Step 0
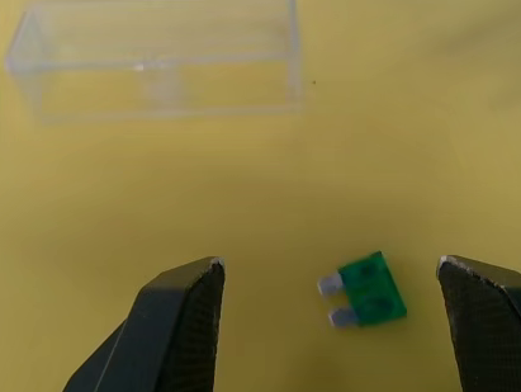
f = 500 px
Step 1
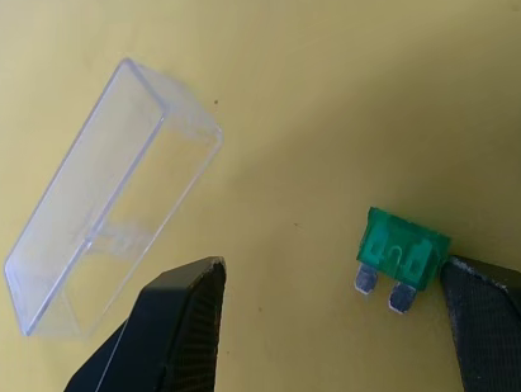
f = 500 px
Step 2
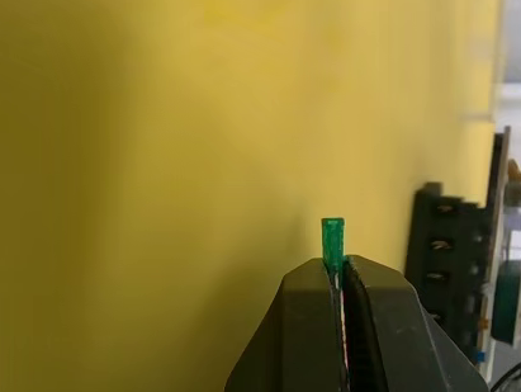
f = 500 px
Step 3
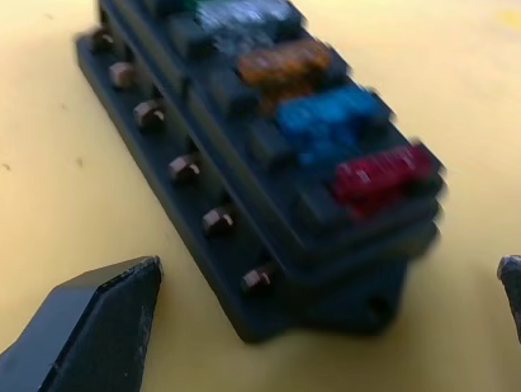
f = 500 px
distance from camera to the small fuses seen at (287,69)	10.3 cm.
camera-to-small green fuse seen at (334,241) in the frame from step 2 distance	9.2 cm.
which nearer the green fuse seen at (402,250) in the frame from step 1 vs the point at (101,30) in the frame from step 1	The green fuse seen at (402,250) in the frame from step 1.
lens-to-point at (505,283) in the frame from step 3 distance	10.1 cm.
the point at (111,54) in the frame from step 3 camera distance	13.4 cm.
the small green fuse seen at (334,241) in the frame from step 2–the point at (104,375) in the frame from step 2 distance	4.6 cm.
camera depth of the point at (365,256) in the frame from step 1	10.2 cm.
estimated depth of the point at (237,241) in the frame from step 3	10.1 cm.
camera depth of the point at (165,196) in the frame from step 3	11.1 cm.
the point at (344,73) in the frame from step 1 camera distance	12.5 cm.
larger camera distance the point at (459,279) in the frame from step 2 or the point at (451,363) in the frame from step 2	The point at (459,279) in the frame from step 2.
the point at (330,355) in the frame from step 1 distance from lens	10.6 cm.
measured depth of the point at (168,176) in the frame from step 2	7.8 cm.
